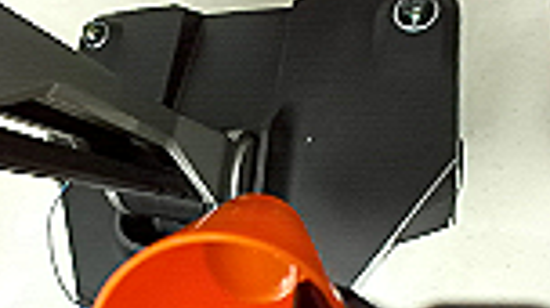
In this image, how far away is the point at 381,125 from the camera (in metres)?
0.41

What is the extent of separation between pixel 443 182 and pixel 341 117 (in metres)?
0.14

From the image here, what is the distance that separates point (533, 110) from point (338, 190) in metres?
0.48

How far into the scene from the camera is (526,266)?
595 millimetres

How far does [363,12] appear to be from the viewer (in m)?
0.46

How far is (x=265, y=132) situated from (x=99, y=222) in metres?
0.31

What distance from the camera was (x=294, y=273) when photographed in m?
0.18

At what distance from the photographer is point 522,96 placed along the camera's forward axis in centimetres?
63.3

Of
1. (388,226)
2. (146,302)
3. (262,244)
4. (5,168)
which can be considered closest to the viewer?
(262,244)

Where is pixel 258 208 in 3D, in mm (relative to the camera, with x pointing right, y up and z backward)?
(-8, -27, -161)

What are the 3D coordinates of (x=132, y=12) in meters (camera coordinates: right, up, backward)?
(-0.264, 0.262, -0.600)

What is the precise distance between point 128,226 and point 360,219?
0.33 meters

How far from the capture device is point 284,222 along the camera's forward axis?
147mm

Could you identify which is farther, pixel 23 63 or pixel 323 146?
pixel 323 146

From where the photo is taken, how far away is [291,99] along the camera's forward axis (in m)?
0.45

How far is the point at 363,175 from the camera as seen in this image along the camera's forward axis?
0.40m

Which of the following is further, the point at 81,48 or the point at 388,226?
the point at 81,48

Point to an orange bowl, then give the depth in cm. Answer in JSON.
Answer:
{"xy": [222, 269], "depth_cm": 17.9}
